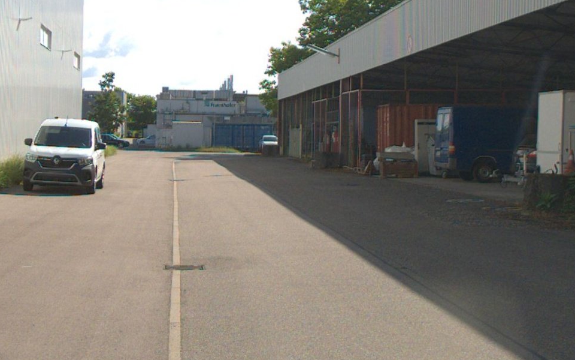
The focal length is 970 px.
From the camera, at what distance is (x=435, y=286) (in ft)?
32.8

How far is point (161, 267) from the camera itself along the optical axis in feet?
38.5

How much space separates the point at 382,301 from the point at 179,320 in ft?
6.43

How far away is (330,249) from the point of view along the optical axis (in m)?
13.2

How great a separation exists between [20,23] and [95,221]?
25.9m

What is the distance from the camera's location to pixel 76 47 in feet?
214

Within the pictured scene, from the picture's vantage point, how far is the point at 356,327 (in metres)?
8.12

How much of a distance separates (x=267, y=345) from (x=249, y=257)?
208 inches

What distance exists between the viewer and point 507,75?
161 feet

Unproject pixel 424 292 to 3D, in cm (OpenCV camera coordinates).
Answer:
(132, 103, 963)

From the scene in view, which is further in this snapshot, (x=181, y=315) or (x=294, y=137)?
(x=294, y=137)

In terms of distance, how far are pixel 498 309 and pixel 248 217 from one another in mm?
10067

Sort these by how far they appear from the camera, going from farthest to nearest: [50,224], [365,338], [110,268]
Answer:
[50,224] > [110,268] > [365,338]

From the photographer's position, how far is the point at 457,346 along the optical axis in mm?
7165

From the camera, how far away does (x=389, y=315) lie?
334 inches

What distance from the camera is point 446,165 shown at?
31142 mm

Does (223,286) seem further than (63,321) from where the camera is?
Yes

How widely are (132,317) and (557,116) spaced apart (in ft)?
53.7

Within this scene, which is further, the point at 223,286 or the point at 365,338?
the point at 223,286

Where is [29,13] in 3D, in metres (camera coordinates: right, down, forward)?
(-11.79, -7.23, 43.08)

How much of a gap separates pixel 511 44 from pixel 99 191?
20.3 metres

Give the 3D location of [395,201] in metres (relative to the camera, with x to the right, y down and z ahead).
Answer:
(2.40, 0.46, 22.18)

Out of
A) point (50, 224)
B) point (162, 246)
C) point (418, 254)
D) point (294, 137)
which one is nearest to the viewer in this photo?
point (418, 254)
